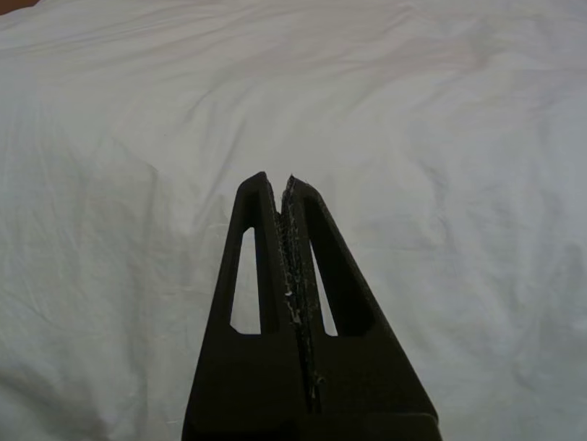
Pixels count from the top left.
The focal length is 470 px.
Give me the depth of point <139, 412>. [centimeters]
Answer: 40.1 centimeters
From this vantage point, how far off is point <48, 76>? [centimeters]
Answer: 44.4 centimeters
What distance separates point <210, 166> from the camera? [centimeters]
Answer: 39.5 centimeters
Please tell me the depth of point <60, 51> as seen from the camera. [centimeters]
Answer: 50.1 centimeters
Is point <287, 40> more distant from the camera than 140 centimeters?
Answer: no
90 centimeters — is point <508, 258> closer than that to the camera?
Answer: yes
